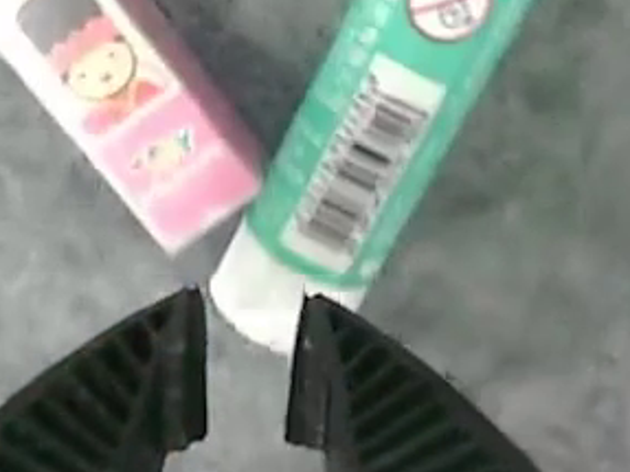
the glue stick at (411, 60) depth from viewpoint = 12 cm
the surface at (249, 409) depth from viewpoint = 16 cm
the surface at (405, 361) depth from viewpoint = 12 cm
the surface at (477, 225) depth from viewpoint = 15 cm
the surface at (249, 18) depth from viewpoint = 13 cm
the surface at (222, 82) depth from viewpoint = 14 cm
